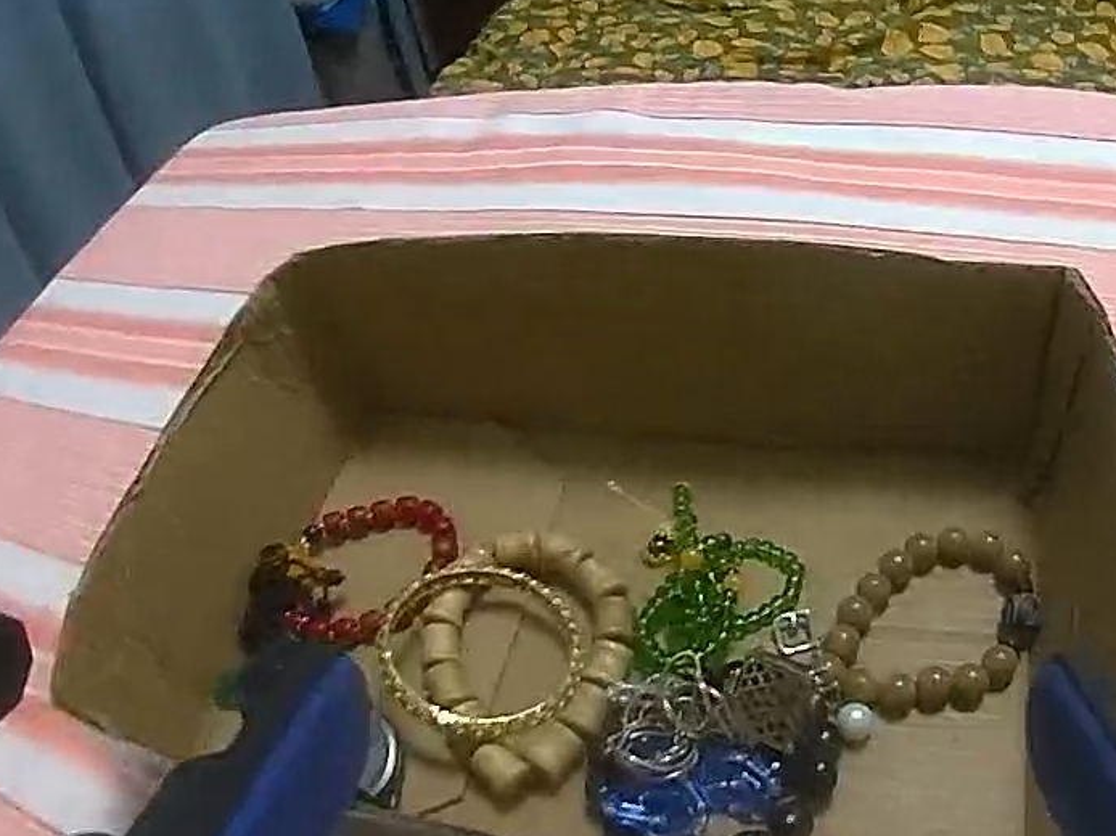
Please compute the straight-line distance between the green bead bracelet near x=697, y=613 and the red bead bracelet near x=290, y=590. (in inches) 5.8 inches.
